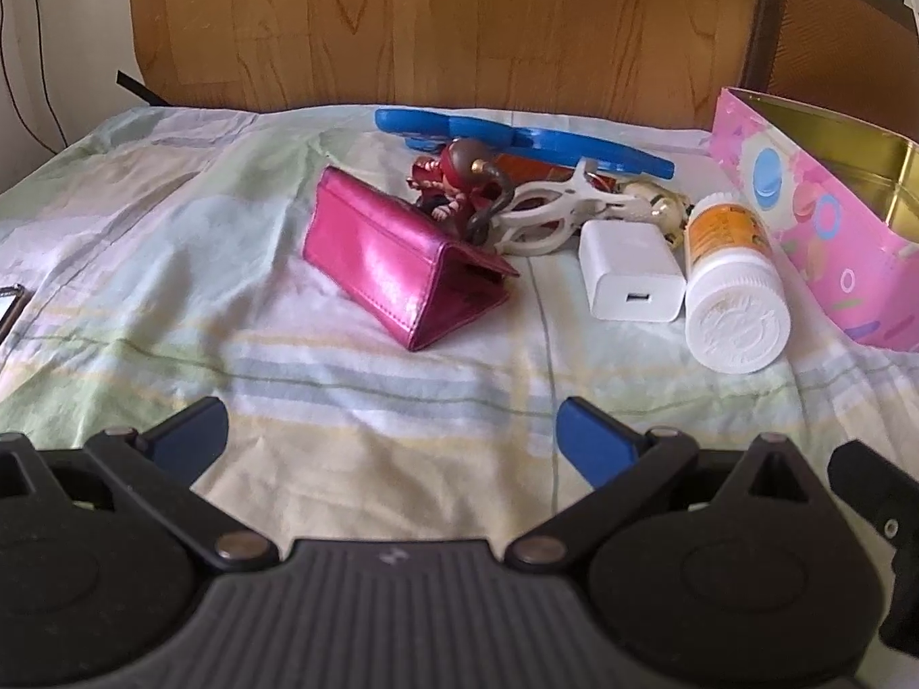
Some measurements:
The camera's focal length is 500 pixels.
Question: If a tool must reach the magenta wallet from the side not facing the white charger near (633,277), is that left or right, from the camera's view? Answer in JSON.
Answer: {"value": "left"}

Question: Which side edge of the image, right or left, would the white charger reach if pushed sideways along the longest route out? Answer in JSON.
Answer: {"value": "left"}

